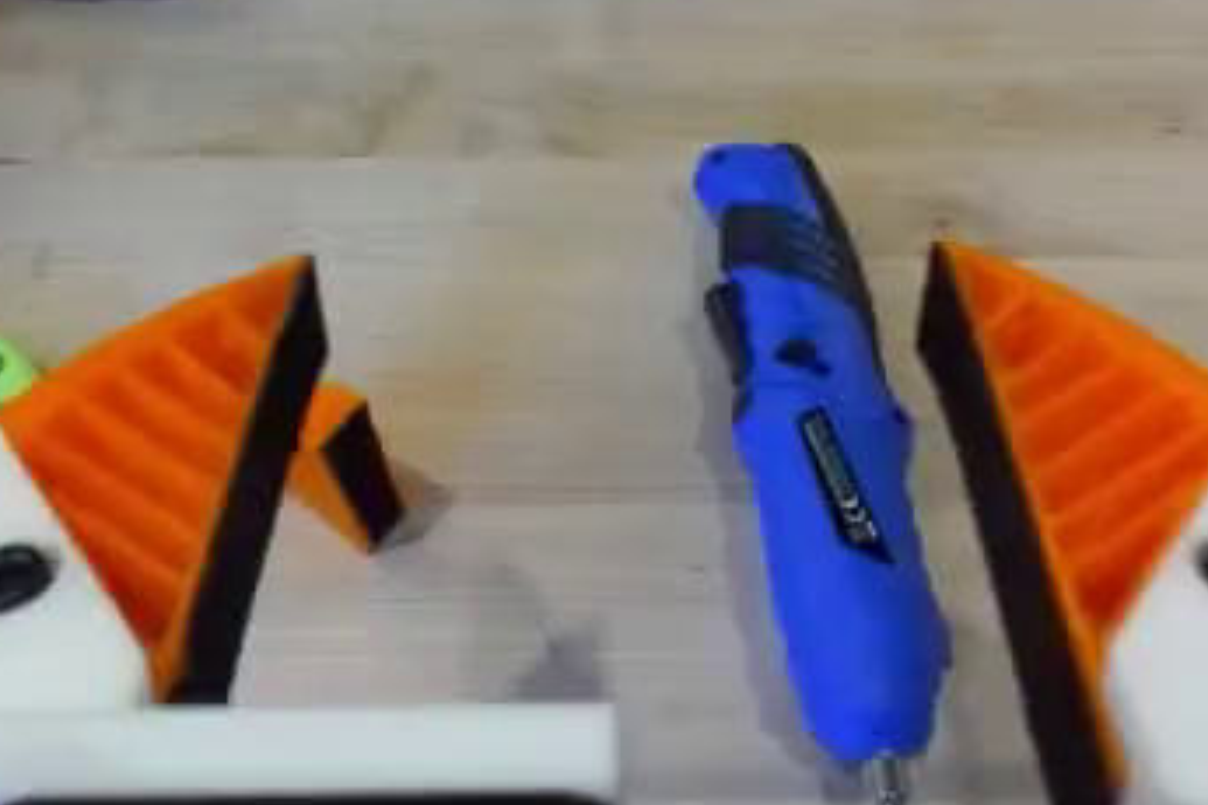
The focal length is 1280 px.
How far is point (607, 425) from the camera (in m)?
0.430
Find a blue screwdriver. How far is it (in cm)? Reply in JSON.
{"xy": [821, 421], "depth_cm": 38.5}
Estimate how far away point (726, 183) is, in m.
0.446
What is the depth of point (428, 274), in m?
0.461
